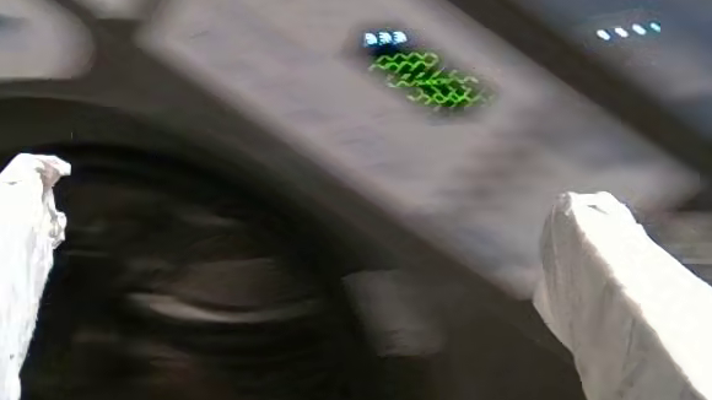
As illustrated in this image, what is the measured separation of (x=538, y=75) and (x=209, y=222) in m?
0.21

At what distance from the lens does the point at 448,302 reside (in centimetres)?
50.7

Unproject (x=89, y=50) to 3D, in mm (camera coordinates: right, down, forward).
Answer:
(-149, -84, 432)

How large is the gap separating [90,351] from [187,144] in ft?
0.68

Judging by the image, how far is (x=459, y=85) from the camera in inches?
16.72

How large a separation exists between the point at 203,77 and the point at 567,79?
0.19m

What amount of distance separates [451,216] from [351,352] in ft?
0.44

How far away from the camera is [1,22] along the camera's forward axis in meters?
0.43

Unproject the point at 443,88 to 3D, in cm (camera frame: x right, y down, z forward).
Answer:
(4.2, -5.7, 42.6)

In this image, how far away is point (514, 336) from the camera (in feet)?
1.70

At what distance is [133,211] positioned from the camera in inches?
19.68

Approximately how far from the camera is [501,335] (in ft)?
1.70

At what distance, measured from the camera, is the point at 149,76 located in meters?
0.44

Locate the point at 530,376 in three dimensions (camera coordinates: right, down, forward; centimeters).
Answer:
(10.9, 11.4, 53.6)

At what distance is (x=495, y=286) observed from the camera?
1.628 feet

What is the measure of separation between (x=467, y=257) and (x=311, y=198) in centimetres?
9.8

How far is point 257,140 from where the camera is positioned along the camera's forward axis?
17.87 inches
